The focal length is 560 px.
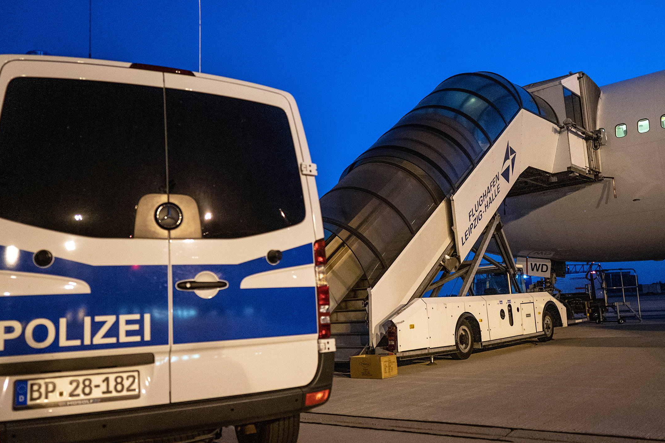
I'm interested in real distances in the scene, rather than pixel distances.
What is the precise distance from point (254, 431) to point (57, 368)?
1227mm

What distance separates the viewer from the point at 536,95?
566 inches

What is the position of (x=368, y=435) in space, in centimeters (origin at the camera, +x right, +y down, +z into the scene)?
(28, 165, 435)

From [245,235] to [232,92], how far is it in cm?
86

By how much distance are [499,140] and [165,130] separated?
907cm

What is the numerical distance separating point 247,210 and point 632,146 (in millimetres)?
13566

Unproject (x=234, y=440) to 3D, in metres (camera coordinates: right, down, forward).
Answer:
(-0.77, 1.72, 4.43)

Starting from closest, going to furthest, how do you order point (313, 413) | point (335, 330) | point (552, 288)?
1. point (313, 413)
2. point (335, 330)
3. point (552, 288)

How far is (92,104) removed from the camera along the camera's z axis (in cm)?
279

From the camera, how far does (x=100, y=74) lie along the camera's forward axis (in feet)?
9.39

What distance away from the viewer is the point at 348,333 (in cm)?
885

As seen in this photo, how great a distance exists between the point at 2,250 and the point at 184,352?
0.92 m

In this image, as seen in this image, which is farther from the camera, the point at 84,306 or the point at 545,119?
the point at 545,119

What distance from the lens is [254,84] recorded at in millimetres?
3302

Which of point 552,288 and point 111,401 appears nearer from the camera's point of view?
point 111,401

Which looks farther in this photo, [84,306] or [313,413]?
[313,413]

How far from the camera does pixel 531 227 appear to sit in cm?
1601

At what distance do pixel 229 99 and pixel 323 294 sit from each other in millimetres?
1217

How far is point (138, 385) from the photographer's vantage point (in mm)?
2603

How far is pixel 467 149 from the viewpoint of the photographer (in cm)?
1045

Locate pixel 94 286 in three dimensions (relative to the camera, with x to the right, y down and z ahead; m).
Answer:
(-1.09, 0.30, 2.58)

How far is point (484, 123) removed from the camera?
11006 millimetres

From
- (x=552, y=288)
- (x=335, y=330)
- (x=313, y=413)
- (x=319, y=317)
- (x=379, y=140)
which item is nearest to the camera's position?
(x=319, y=317)
